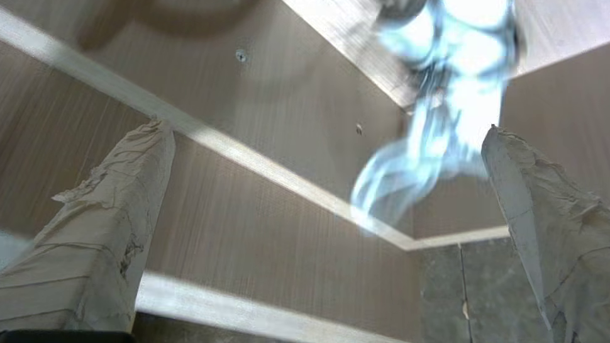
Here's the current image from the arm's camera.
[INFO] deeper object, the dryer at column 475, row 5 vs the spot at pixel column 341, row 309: spot at pixel column 341, row 309
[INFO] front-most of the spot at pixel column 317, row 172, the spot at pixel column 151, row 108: spot at pixel column 151, row 108
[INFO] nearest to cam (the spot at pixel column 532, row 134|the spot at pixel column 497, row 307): spot at pixel column 532, row 134
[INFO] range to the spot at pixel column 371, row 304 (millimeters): 289
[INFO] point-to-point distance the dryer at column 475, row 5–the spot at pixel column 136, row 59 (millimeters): 169
